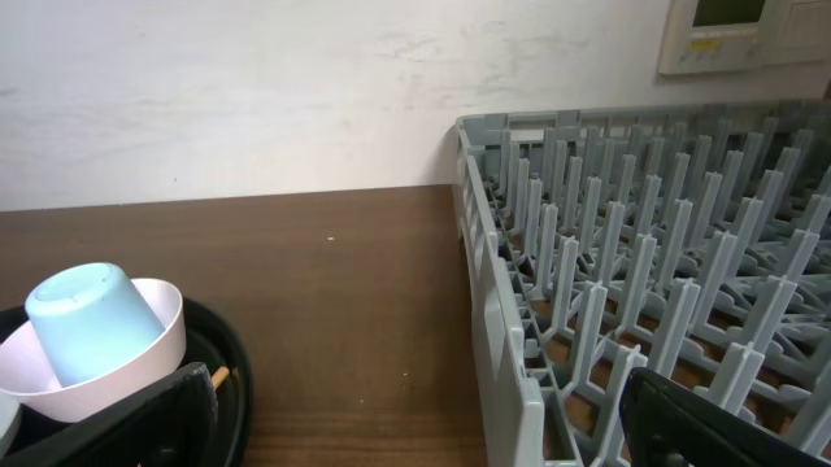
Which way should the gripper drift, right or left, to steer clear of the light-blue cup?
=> Right.
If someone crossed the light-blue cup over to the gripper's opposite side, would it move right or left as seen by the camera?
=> Right.
